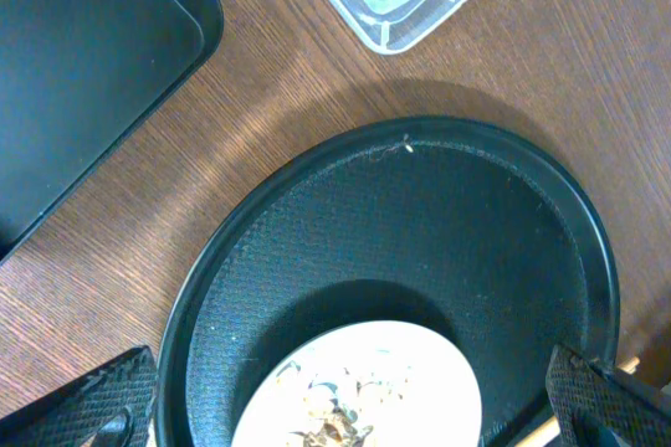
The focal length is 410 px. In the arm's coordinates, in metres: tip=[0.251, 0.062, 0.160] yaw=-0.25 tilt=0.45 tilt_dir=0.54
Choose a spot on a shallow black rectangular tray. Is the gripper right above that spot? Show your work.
Shallow black rectangular tray: pixel (59, 101)
Where the gripper would land: (267, 239)
Gap right in the picture ≈ -0.107 m
Gap up in the picture ≈ 0.079 m
Picture right, in the arm's axes = (cos(yaw), sin(yaw)) = (cos(-0.25), sin(-0.25)) = (0.969, -0.247)
Picture up, in the arm's axes = (-sin(yaw), cos(yaw)) = (0.247, 0.969)
Move = gap right × picture right + gap up × picture up = -0.107 × (0.969, -0.247) + 0.079 × (0.247, 0.969) = (-0.084, 0.103) m
Target = tip + move = (0.251, 0.062) + (-0.084, 0.103) = (0.167, 0.165) m
Distance to move = √((-0.084)² + 0.103²) = 0.133 m
Lined up (within 0.02 m)? 0.133 ≥ 0.02, so no
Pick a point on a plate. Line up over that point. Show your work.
Plate: pixel (368, 385)
Where the gripper would land: (267, 239)
Gap right in the picture ≈ 0.068 m
Gap up in the picture ≈ -0.109 m
Picture right, in the arm's axes = (cos(yaw), sin(yaw)) = (cos(-0.25), sin(-0.25)) = (0.969, -0.247)
Picture up, in the arm's axes = (-sin(yaw), cos(yaw)) = (0.247, 0.969)
Move = gap right × picture right + gap up × picture up = 0.068 × (0.969, -0.247) + (-0.109) × (0.247, 0.969) = (0.039, -0.122) m
Target = tip + move = (0.251, 0.062) + (0.039, -0.122) = (0.290, -0.060) m
Distance to move = √(0.039² + (-0.122)²) = 0.128 m
Lined up already (within 0.02 m)? 0.128 ≥ 0.02, so no
